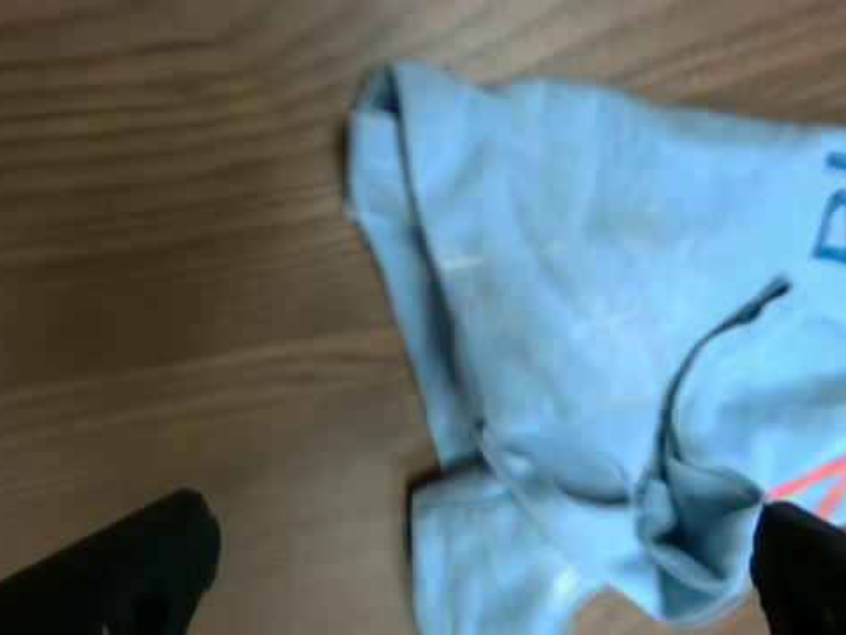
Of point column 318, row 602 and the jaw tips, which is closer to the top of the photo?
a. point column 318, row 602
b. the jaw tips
b
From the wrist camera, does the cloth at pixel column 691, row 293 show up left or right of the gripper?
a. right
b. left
a
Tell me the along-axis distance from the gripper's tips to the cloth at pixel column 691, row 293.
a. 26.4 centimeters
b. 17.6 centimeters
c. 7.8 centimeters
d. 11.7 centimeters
d
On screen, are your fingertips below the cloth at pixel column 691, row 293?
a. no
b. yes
b
